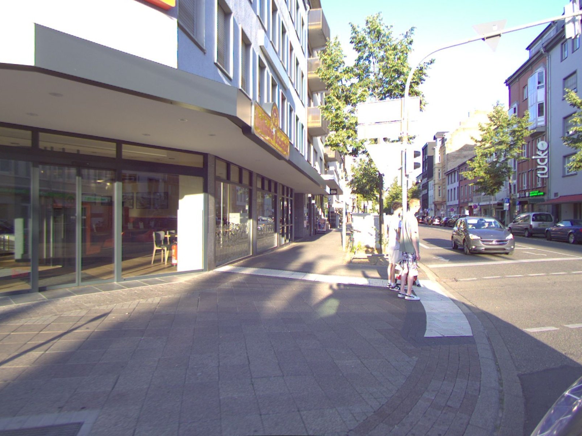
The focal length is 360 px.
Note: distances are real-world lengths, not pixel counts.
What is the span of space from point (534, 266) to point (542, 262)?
45.6 inches

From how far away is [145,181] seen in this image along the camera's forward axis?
53.4 ft

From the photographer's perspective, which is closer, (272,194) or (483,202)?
(272,194)

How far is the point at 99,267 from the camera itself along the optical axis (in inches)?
328

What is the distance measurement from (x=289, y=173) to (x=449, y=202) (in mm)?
65341

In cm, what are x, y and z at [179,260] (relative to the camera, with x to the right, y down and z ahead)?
(-262, 96, 842)

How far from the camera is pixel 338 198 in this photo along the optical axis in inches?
2138

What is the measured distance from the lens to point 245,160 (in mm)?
9972

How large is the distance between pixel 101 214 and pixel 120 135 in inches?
247

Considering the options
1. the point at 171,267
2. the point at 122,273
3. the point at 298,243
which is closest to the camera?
the point at 122,273

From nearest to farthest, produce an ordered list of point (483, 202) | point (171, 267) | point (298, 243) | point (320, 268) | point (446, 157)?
1. point (171, 267)
2. point (320, 268)
3. point (298, 243)
4. point (483, 202)
5. point (446, 157)

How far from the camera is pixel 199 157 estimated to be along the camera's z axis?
8334mm

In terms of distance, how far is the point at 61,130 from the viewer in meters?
6.17

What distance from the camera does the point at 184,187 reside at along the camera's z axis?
27.7ft

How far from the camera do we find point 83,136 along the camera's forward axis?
6.93 meters

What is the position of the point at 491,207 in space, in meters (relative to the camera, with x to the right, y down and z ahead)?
(26.10, -1.34, 47.34)

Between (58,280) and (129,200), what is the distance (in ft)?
34.0

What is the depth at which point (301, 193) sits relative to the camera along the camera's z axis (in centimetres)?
2224

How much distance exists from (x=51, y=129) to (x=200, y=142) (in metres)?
2.59

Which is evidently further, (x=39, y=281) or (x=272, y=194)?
(x=272, y=194)

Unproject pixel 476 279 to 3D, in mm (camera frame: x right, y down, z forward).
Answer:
(4464, 1427, 8793)

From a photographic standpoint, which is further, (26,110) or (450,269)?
(450,269)

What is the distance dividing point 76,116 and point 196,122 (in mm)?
1818
